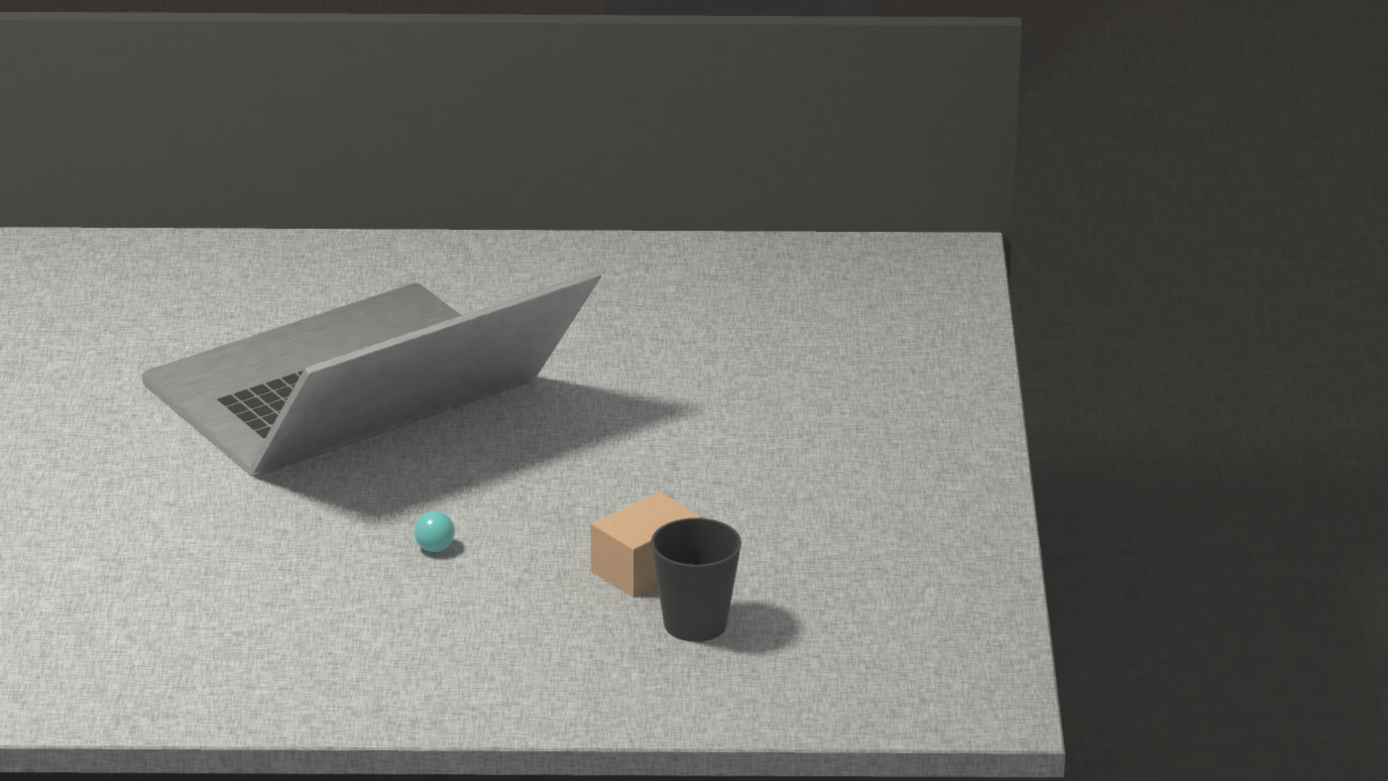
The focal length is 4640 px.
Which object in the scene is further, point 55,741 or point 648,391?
point 648,391

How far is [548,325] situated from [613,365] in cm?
16.8

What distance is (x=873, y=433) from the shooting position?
4.701 meters

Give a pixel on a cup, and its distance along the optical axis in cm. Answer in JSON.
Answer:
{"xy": [695, 576], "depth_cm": 432.2}

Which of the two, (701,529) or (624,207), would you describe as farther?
(624,207)

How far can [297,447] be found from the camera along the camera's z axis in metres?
4.614

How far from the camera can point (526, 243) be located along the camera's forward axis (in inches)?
198.44

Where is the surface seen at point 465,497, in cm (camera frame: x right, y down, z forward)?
(-22.6, 10.5, 459.2)

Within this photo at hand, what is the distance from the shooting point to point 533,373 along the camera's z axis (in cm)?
477.2

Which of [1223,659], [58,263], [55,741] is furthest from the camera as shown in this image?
[1223,659]

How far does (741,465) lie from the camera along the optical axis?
464.7cm

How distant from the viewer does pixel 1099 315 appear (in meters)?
6.165

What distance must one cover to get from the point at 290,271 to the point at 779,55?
57.3 centimetres

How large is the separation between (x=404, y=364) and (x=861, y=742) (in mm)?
644

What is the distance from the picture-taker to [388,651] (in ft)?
14.288

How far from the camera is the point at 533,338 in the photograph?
4677 millimetres

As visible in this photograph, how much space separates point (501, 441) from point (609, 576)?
28.4 centimetres

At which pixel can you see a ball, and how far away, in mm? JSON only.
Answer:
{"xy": [434, 531], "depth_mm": 4479}

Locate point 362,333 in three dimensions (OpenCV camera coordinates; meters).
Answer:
(-0.346, -0.060, 4.845)
